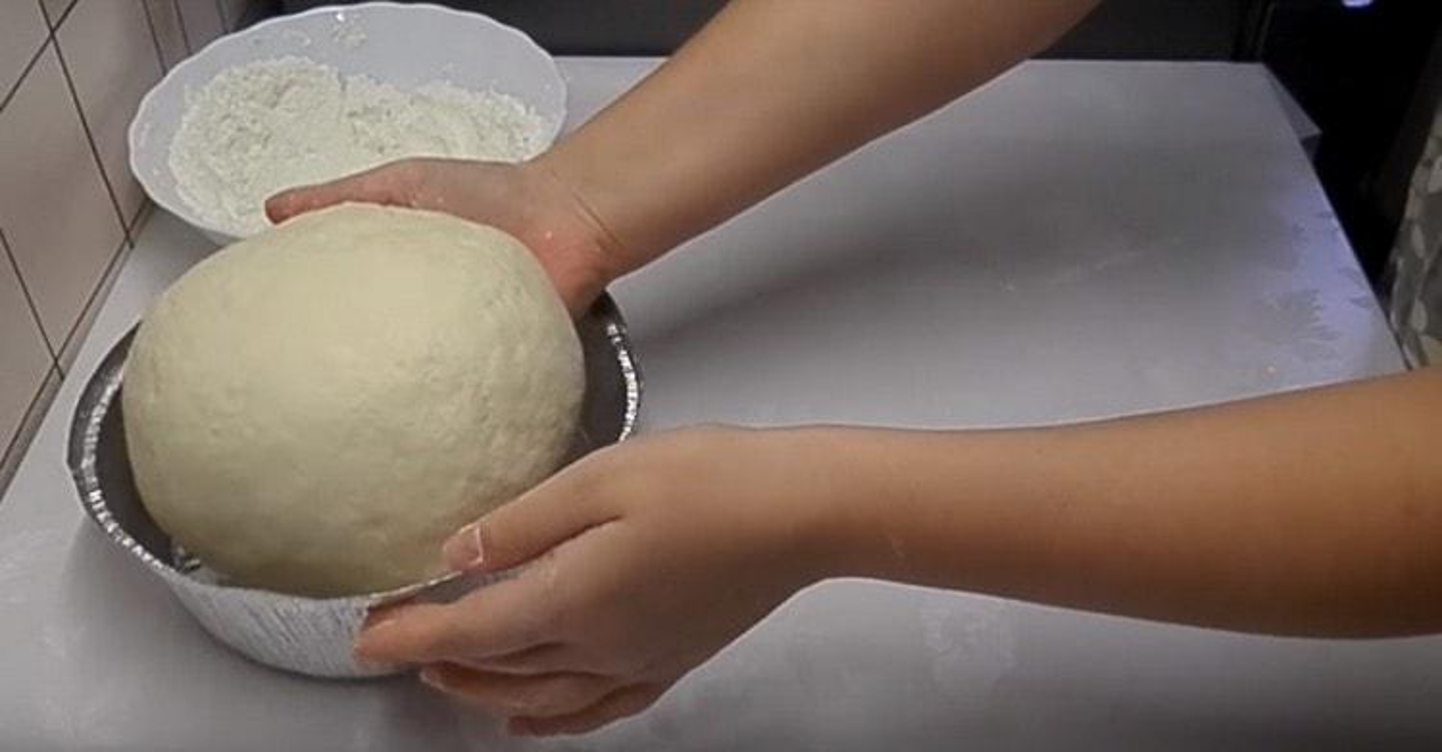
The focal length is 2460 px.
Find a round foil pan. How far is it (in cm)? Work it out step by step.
Position in the image: (283, 612)
Edge pixels: (129, 554), (633, 427)
Size in pixels = sqrt((633 - 129)**2 + (554 - 427)**2) = 520 px
Actual size ~ 21.3 cm
Depth = focal length * actual size / size in pixels = 2460 * 21.3 / 520 = 100.8 cm
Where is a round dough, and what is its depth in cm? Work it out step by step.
Position in the image: (348, 397)
Edge pixels: (137, 474), (568, 320)
Size in pixels = sqrt((568 - 137)**2 + (474 - 320)**2) = 458 px
Actual size ~ 18.2 cm
Depth = focal length * actual size / size in pixels = 2460 * 18.2 / 458 = 97.8 cm
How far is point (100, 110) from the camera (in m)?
1.181
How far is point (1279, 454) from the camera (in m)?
0.895
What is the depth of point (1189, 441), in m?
0.905
